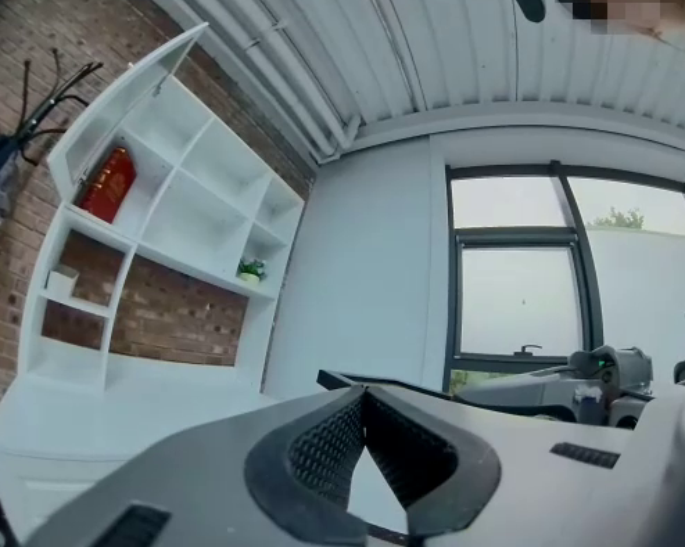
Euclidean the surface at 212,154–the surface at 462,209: 71.2 inches.
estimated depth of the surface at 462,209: 61.4 inches.
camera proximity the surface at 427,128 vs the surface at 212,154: The surface at 212,154.
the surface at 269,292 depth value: 45.5 inches.
